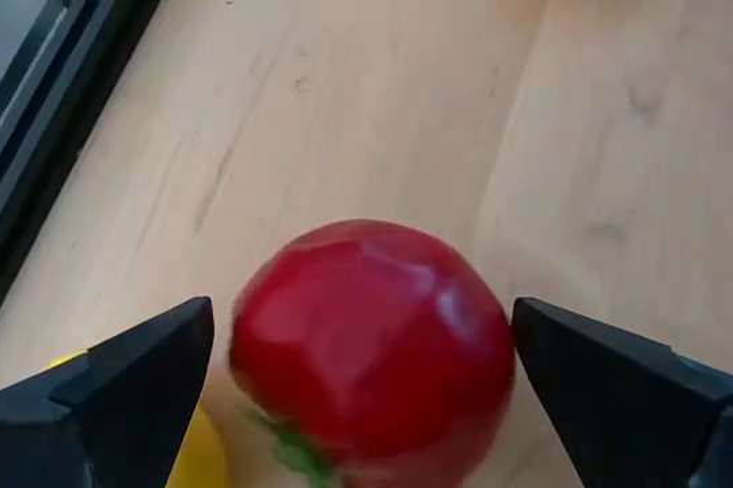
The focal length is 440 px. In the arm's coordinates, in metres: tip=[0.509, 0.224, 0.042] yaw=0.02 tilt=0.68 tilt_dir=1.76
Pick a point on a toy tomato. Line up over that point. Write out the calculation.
Toy tomato: at (373, 351)
Spot straight below the gripper: (365, 324)
Error right in the picture ≈ 0.002 m
Error up in the picture ≈ -0.008 m
Picture right, in the arm's axes = (cos(yaw), sin(yaw)) = (cos(0.02), sin(0.02)) = (1.000, 0.020)
Picture up, in the arm's axes = (-sin(yaw), cos(yaw)) = (-0.020, 1.000)
Move = error right × picture right + error up × picture up = 0.002 × (1.000, 0.020) + (-0.008) × (-0.020, 1.000) = (0.002, -0.008) m
Goal = tip + move = (0.509, 0.224) + (0.002, -0.008) = (0.511, 0.216) m
Length of the move = √(0.002² + (-0.008)²) = 0.008 m
Lined up already (within 0.02 m)? 0.008 < 0.02, so yes
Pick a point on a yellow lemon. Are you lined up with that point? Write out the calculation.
Yellow lemon: at (205, 454)
Spot straight below the gripper: (365, 324)
Error right in the picture ≈ -0.046 m
Error up in the picture ≈ -0.032 m
Picture right, in the arm's axes = (cos(yaw), sin(yaw)) = (cos(0.02), sin(0.02)) = (1.000, 0.020)
Picture up, in the arm's axes = (-sin(yaw), cos(yaw)) = (-0.020, 1.000)
Move = error right × picture right + error up × picture up = -0.046 × (1.000, 0.020) + (-0.032) × (-0.020, 1.000) = (-0.045, -0.033) m
Goal = tip + move = (0.509, 0.224) + (-0.045, -0.033) = (0.464, 0.191) m
Length of the move = √((-0.045)² + (-0.033)²) = 0.056 m
Lined up (within 0.02 m)? 0.056 ≥ 0.02, so no
